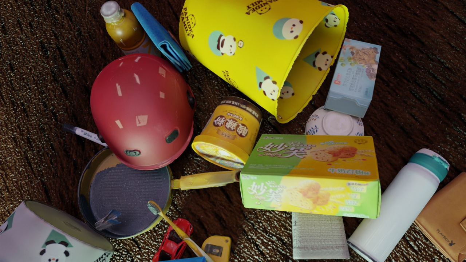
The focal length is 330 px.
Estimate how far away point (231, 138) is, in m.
0.598
